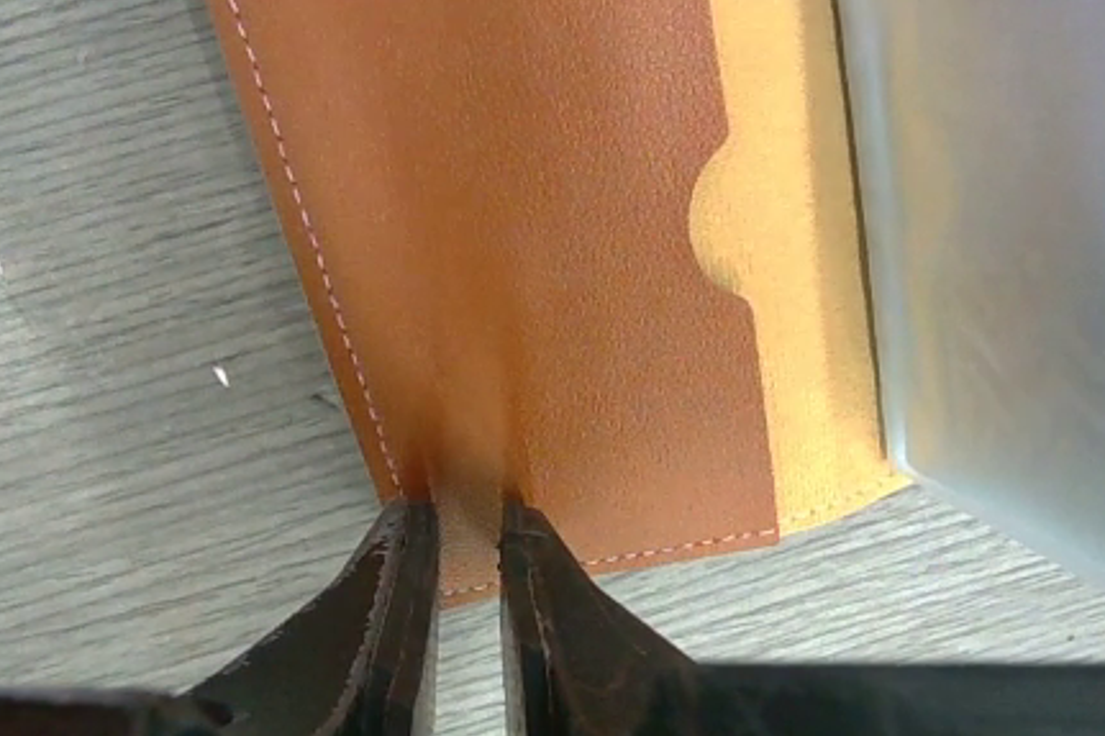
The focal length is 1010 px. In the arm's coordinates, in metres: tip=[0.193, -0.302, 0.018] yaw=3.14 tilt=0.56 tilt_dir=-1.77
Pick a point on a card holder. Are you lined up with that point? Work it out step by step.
Card holder: at (529, 39)
Spot straight below the gripper: (465, 521)
Offset right in the picture ≈ 0.008 m
Offset up in the picture ≈ 0.068 m
Picture right, in the arm's axes = (cos(yaw), sin(yaw)) = (cos(3.14), sin(3.14)) = (-1.000, 0.002)
Picture up, in the arm's axes = (-sin(yaw), cos(yaw)) = (-0.002, -1.000)
Move = offset right * picture right + offset up * picture up = 0.008 * (-1.000, 0.002) + 0.068 * (-0.002, -1.000) = (-0.008, -0.068) m
Target = tip + move = (0.193, -0.302) + (-0.008, -0.068) = (0.185, -0.370) m
Length of the move = sqrt((-0.008)^2 + (-0.068)^2) = 0.068 m
Lined up (within 0.02 m)? 0.068 >= 0.02, so no
